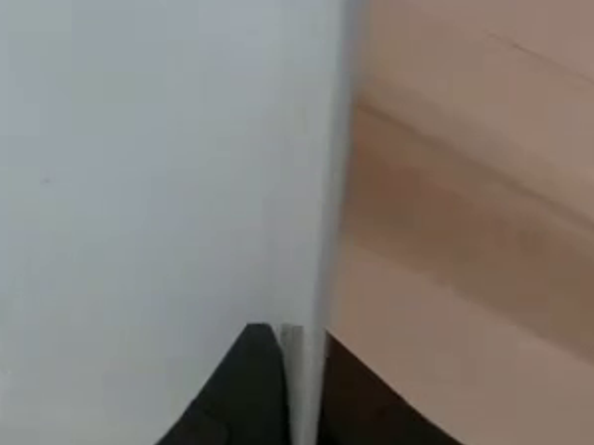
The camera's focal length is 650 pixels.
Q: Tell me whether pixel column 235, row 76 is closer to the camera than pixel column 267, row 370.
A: No.
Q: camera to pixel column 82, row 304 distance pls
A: Roughly 7.1 in.
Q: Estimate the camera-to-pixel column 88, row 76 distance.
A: Roughly 6.7 in.
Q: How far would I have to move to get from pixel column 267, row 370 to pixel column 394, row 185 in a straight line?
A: Roughly 4.8 in.
